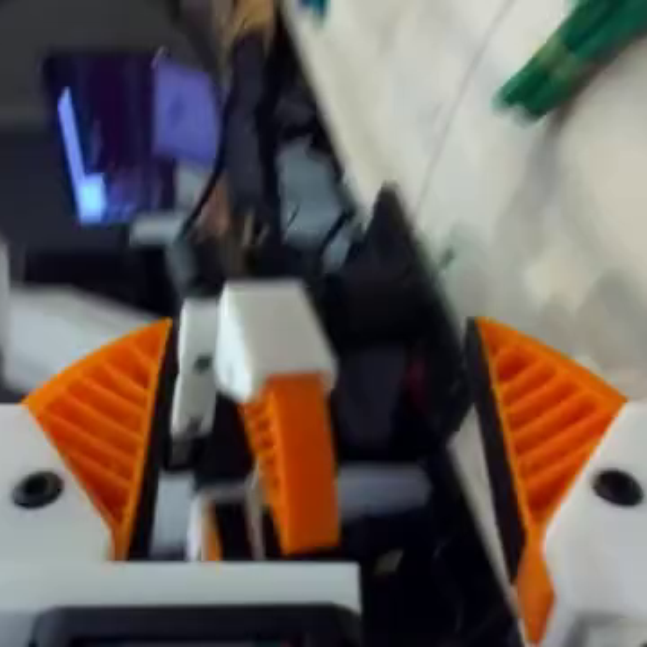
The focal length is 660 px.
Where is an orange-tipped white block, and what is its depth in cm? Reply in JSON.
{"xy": [265, 342], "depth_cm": 23.7}
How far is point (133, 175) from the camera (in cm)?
224.7
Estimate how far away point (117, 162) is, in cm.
219.8
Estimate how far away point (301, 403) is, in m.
0.23
